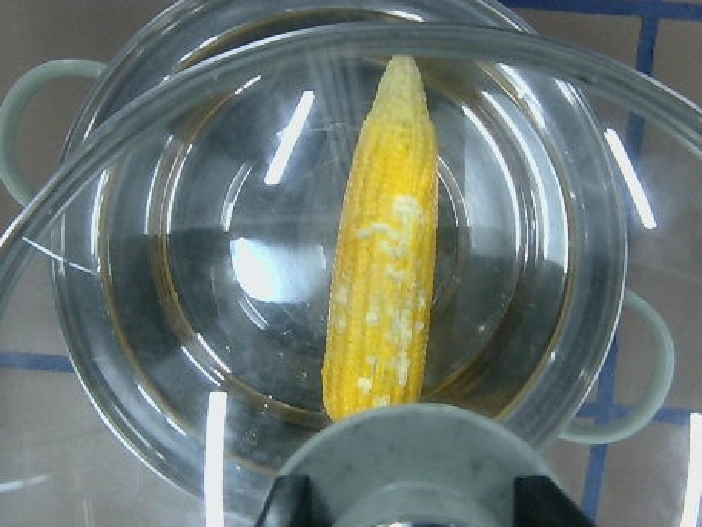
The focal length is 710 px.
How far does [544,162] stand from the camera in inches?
12.80

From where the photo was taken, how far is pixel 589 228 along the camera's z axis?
0.30 metres

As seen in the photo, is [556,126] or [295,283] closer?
[556,126]

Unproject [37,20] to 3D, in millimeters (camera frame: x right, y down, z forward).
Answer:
(-184, -142, 419)

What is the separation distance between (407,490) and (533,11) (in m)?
0.34

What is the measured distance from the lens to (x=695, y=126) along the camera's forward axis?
0.18 meters

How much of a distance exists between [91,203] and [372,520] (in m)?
0.22

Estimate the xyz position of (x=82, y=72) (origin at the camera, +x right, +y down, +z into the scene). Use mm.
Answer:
(-114, -81, 303)

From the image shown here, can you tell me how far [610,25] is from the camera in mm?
408

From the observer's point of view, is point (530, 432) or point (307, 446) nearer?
point (307, 446)

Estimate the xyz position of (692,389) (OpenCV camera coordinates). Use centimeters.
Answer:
(20.7, 7.7, 43.3)

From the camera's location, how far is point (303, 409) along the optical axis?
363 mm

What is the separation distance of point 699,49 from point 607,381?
0.664 feet

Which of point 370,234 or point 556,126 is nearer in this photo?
point 556,126

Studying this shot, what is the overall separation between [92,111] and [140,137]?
0.382 ft

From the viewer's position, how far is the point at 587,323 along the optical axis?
0.30 m

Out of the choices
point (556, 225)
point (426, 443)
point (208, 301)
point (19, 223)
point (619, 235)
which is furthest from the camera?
point (208, 301)

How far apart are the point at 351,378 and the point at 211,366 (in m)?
0.07

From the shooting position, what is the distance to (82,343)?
0.32m

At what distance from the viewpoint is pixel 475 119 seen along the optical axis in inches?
13.76

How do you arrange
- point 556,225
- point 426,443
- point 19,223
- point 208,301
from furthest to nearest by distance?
point 208,301 → point 556,225 → point 19,223 → point 426,443

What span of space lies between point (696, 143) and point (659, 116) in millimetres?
12

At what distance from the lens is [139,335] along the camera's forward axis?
1.099 ft
